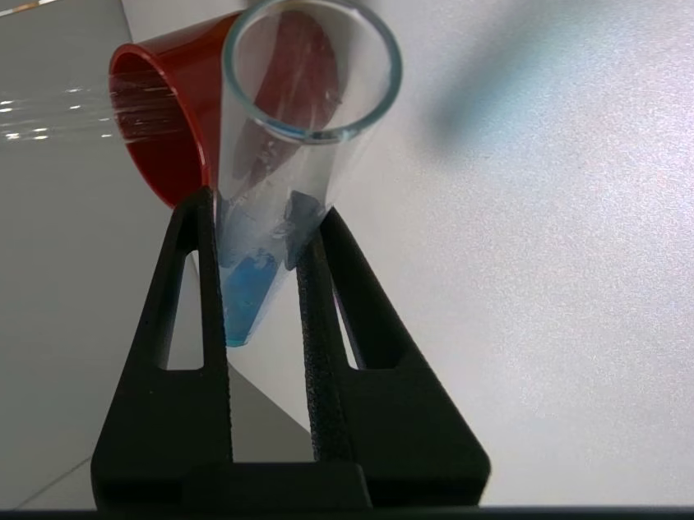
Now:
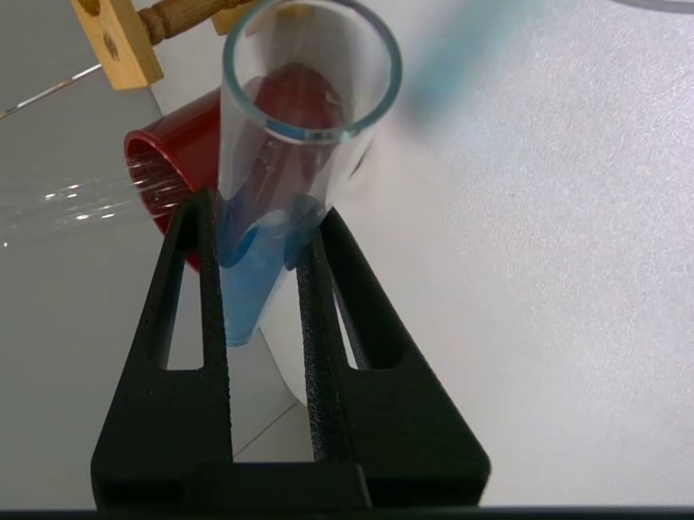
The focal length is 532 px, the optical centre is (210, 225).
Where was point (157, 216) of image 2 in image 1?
[132, 141]
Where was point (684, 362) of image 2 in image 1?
[612, 325]
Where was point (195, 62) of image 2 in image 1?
[183, 0]
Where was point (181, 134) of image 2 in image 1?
[180, 53]
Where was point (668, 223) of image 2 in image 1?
[627, 192]
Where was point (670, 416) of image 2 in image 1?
[589, 376]
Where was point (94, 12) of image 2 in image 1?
out of view
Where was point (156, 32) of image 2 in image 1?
out of view
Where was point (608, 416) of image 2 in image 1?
[532, 377]
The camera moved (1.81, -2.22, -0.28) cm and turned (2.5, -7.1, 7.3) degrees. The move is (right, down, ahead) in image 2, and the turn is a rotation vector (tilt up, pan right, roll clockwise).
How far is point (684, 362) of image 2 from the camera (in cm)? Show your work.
In image 1: (612, 325)
Lens distortion: small
Corrected for the turn = (612, 325) rotated by (-2.5, 7.1, -7.3) degrees = (743, 299)
Parallax in y = 299 − 362 = -63 px
Pixels from centre = 299 − 225 = 74 px
Depth = (focal length × move down − pixels from centre × move ahead) / parallax = (532 × (-2.22) − 74 × (-0.28)) / (-63) = (-1181.04 − (-20.72)) / (-63) = -1160.32 / (-63) = 18.4 cm
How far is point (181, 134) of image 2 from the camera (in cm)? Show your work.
In image 1: (180, 53)
Lens distortion: small
Corrected for the turn = (180, 53) rotated by (-2.5, 7.1, -7.3) degrees = (226, 79)
Parallax in y = 79 − 134 = -55 px
Pixels from centre = 79 − 225 = -146 px
Depth = (focal length × move down − pixels from centre × move ahead) / parallax = (532 × (-2.22) − (-146) × (-0.28)) / (-55) = (-1181.04 − 40.88) / (-55) = -1221.92 / (-55) = 22.2 cm
